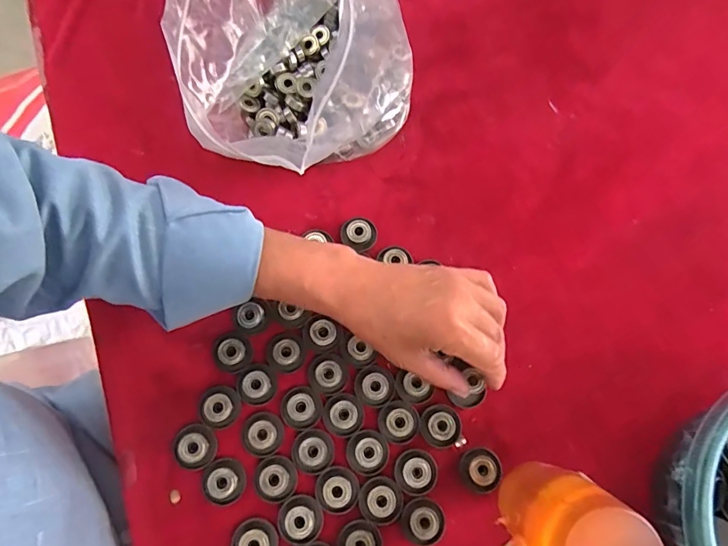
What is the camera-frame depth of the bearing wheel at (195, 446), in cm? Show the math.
Opposite edges: (195, 423), (195, 469)
Real size parallel to the image plane ≈ 3.5 cm
Apparent size = 469 - 423 = 46 px
Focal length ≈ 460 px
Distance = focal length * real size / apparent size = 460 * 3.5 / 46 = 35.0 cm
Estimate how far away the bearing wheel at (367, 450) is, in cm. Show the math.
Opposite edges: (367, 429), (367, 476)
Real size parallel to the image plane ≈ 3.6 cm
Apparent size = 476 - 429 = 47 px
Distance = focal length * real size / apparent size = 460 * 3.6 / 47 = 35.2 cm
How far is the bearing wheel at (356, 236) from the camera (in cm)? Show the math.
Opposite edges: (340, 236), (377, 236)
Real size parallel to the image plane ≈ 3.3 cm
Apparent size = 377 - 340 = 37 px
Distance = focal length * real size / apparent size = 460 * 3.3 / 37 = 41.0 cm
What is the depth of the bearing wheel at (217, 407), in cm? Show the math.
Opposite edges: (220, 385), (220, 428)
Real size parallel to the image plane ≈ 3.4 cm
Apparent size = 428 - 385 = 43 px
Distance = focal length * real size / apparent size = 460 * 3.4 / 43 = 36.4 cm
